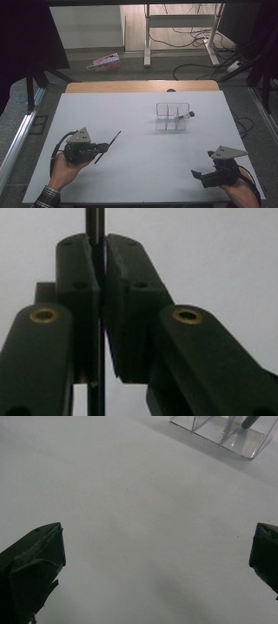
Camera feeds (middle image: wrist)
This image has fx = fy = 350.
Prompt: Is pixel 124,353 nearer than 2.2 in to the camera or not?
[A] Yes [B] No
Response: [B]

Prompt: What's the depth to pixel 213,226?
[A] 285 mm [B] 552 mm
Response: [A]

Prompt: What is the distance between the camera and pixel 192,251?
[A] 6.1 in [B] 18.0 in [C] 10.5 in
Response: [C]

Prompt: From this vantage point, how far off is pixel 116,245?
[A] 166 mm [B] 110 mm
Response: [B]

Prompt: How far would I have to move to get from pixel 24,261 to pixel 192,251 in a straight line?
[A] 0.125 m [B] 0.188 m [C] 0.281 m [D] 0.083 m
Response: [A]

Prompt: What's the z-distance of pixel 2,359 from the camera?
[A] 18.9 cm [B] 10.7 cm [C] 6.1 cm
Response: [C]

